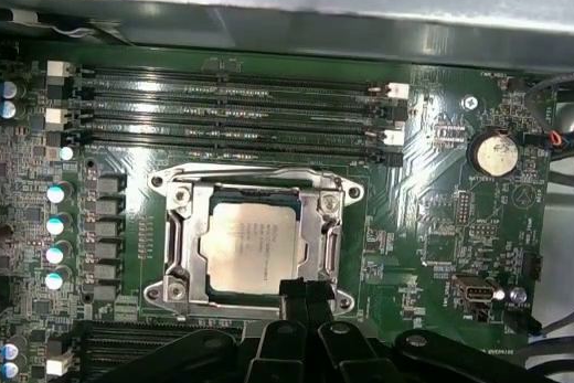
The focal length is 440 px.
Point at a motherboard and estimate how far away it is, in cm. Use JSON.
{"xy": [126, 197], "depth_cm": 21.2}
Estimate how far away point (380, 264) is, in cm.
21.9
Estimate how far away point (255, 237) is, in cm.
20.8
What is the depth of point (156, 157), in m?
0.21
